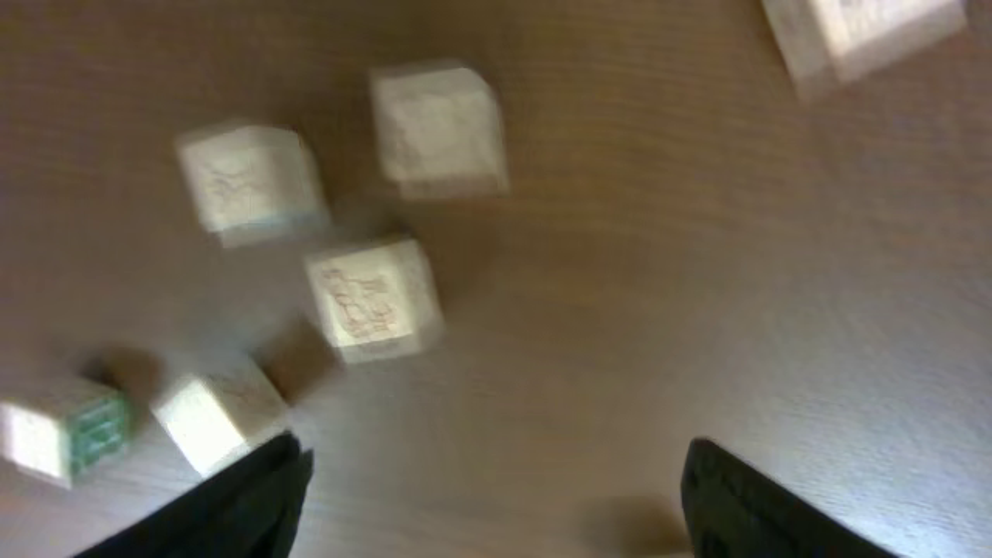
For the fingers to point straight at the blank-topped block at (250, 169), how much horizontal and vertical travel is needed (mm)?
81 to the left and 34 up
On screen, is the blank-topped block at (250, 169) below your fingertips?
no
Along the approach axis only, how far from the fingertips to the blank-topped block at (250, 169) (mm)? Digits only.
95
